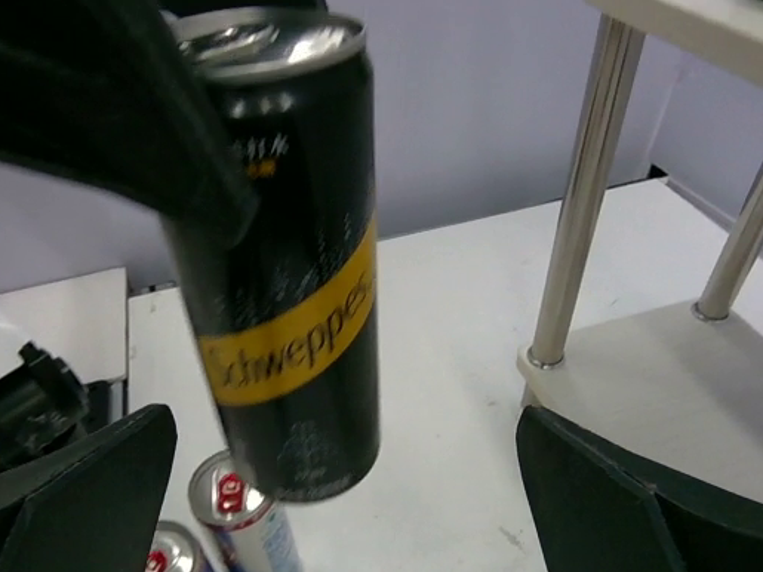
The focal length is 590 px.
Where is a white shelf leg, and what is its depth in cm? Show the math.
Location: (585, 190)
Endpoints: (566, 190), (602, 198)
Apparent size = √((602 - 566)² + (198 - 190)²) = 37 px
True size ≈ 2.2 cm
Depth = focal length · true size / apparent size = 590 · 2.2 / 37 = 35.1 cm
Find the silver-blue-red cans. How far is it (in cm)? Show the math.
Location: (252, 546)
Endpoints: (218, 548), (286, 511)
Apparent size = √((286 - 218)² + (548 - 511)²) = 77 px
True size ≈ 4.4 cm
Depth = focal length · true size / apparent size = 590 · 4.4 / 77 = 33.7 cm
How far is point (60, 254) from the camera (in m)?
0.686
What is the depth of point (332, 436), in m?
0.174
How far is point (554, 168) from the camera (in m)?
0.781
